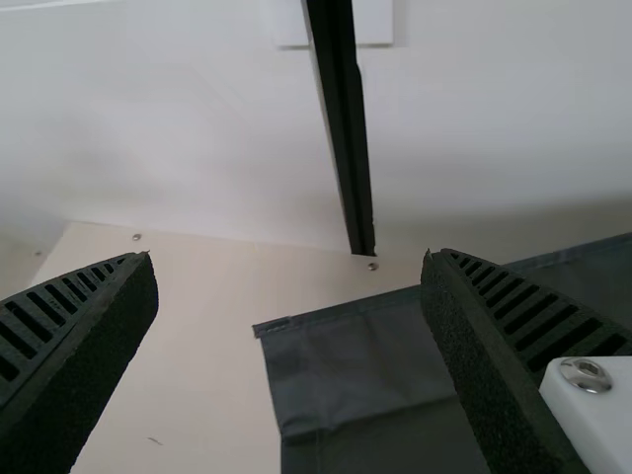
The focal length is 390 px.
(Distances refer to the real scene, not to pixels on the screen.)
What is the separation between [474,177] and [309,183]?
0.649 feet

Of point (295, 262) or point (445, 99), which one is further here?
point (295, 262)

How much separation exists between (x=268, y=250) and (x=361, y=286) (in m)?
0.172

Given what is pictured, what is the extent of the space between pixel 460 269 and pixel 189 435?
523mm

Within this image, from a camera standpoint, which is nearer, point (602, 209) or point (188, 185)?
point (602, 209)

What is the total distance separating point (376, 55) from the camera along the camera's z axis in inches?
12.84

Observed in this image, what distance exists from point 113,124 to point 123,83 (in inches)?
3.35

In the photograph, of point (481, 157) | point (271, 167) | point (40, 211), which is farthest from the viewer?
point (40, 211)

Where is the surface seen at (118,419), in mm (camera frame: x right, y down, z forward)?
(-277, 255, 536)

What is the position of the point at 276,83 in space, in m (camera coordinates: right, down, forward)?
(-0.039, -0.148, 0.375)

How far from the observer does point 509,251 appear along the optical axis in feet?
1.710

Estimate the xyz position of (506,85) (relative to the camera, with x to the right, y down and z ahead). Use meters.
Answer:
(0.160, -0.127, 0.324)

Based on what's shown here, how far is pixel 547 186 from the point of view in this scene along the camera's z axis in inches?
16.16

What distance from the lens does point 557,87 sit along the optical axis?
317mm

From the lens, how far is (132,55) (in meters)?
0.381

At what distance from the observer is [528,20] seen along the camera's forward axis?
0.276 meters

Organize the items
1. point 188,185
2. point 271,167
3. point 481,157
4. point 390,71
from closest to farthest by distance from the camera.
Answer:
point 390,71 → point 481,157 → point 271,167 → point 188,185

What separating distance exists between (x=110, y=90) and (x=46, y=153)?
222mm

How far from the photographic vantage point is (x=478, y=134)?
14.75 inches

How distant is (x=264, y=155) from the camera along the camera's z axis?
47.4cm

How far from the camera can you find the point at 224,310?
60.4 centimetres

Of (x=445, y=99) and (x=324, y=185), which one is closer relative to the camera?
(x=445, y=99)

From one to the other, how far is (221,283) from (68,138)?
30.0 centimetres
